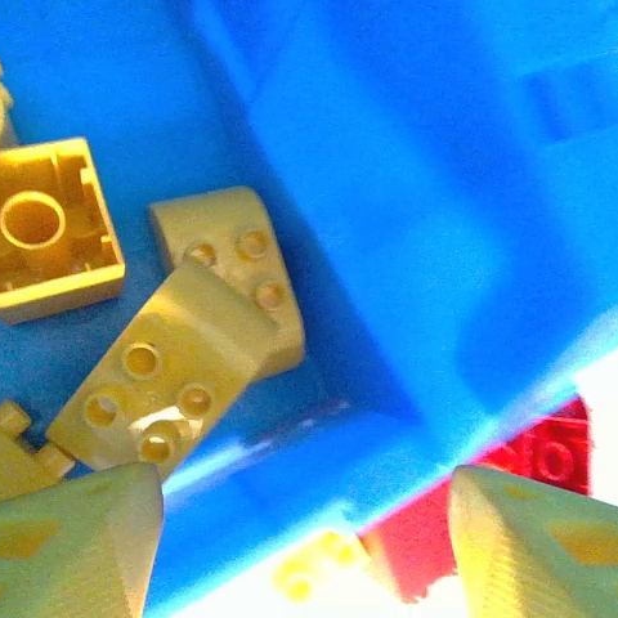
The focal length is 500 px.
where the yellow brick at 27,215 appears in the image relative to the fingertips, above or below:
above
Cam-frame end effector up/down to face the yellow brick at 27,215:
up
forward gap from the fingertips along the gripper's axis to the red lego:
3.1 centimeters
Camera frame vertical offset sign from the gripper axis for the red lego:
down
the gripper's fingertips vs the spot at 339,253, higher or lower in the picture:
lower
